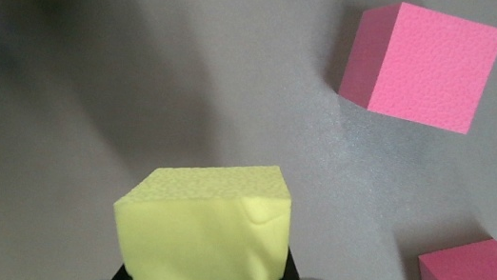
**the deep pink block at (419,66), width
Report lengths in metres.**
0.079 meters

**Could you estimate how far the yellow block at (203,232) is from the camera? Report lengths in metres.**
0.123 meters

